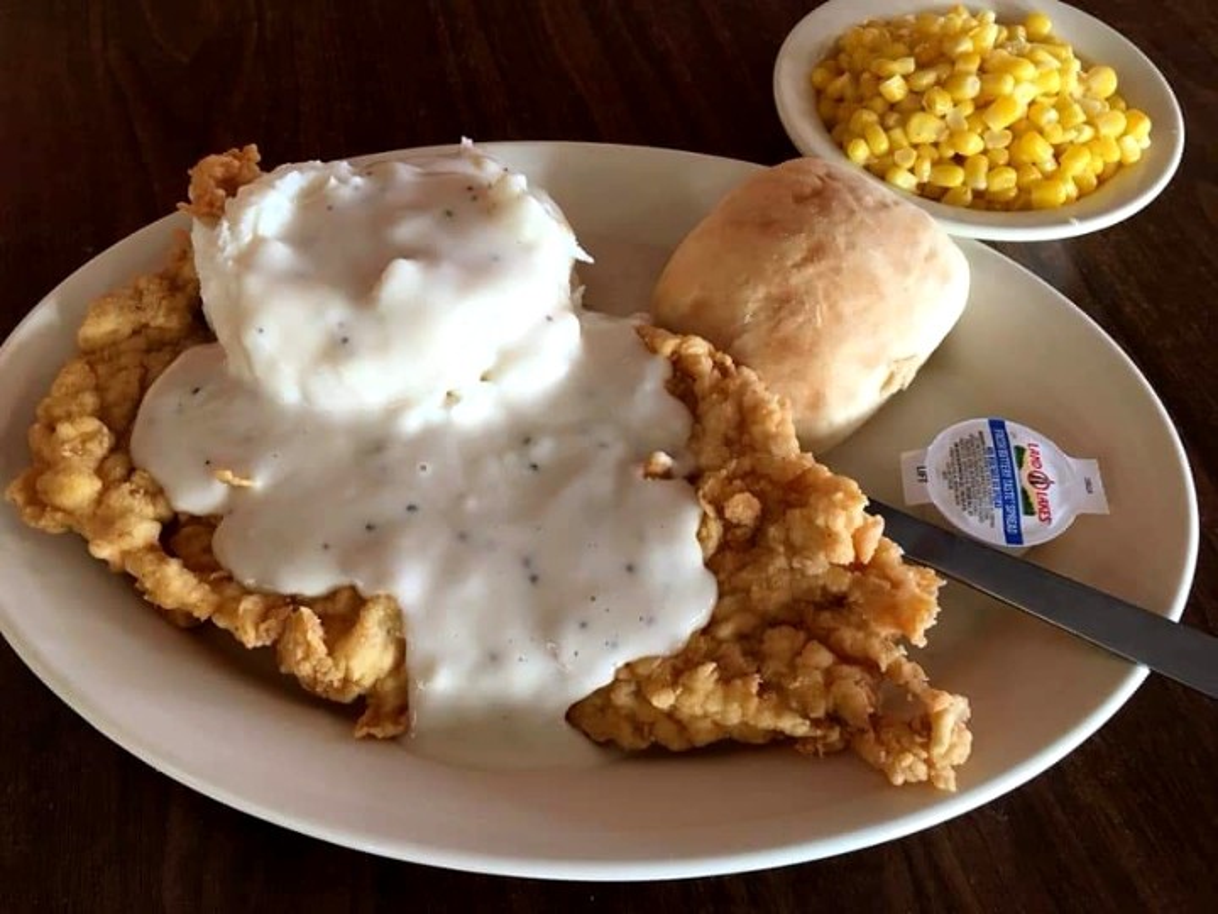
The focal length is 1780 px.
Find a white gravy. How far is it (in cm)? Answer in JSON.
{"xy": [437, 444], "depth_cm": 42.0}
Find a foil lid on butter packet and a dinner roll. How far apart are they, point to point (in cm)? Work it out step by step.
Foil lid on butter packet: at (1002, 483), depth ~ 45.0 cm
Dinner roll: at (817, 291), depth ~ 45.5 cm
Gap across the image ~ 6.7 cm
Depth gap = 45.5 - 45.0 = 0.5 cm
Straight-line distance = sqrt(gap across the image**2 + depth gap**2) = sqrt(6.7**2 + 0.5**2) = 6.7 cm
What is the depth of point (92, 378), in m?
0.440
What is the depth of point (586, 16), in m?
0.618
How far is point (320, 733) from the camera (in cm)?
40.1
